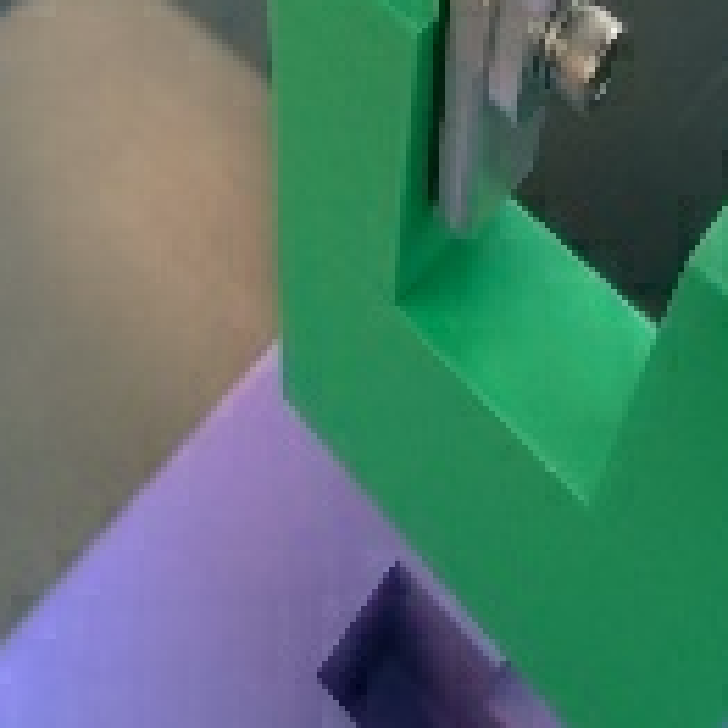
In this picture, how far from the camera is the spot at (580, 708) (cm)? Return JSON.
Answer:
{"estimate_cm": 16.9}
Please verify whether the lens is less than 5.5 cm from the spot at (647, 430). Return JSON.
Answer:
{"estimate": false}
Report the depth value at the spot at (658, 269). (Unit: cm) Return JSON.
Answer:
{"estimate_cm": 36.1}
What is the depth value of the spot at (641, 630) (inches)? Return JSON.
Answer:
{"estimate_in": 5.6}
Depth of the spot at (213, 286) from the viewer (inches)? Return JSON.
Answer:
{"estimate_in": 13.6}
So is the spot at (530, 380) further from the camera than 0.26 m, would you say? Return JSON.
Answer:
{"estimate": false}
